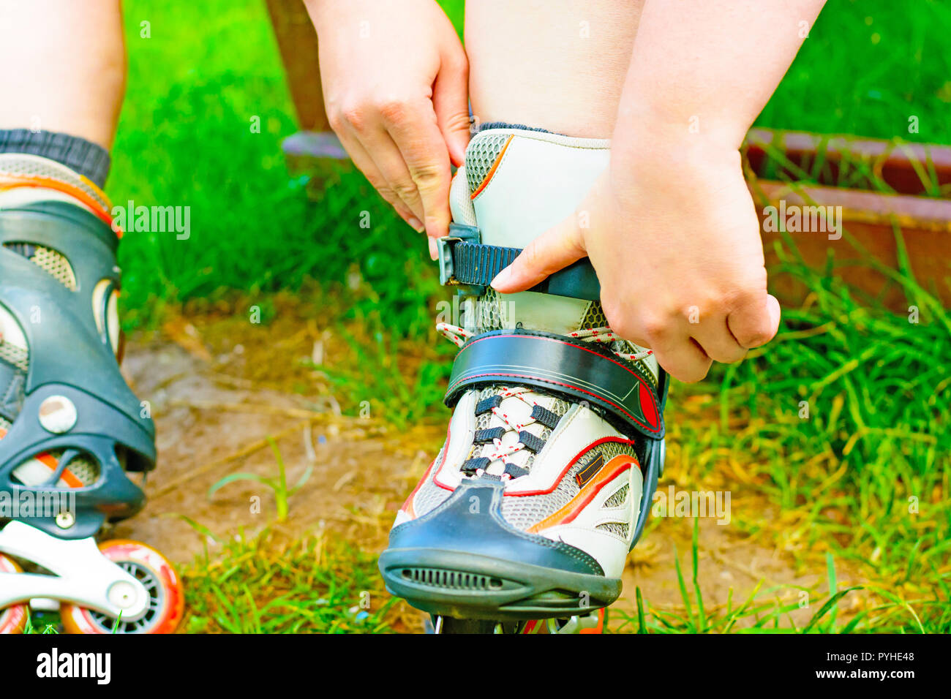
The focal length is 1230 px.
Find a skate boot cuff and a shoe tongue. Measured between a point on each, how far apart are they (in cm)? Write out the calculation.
Skate boot cuff: pixel (560, 375), depth ≈ 66.3 cm
Shoe tongue: pixel (525, 210), depth ≈ 67.2 cm
Gap across the image ≈ 9.1 cm
Depth gap = 67.2 - 66.3 = 0.9 cm
Distance = √(gap across the image² + depth gap²) = √(9.1² + 0.9²) = 9.1 cm
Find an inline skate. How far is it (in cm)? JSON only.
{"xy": [528, 414], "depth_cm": 67.1}
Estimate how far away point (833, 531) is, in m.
0.829
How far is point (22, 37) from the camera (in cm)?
77.1
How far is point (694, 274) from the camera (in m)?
0.585
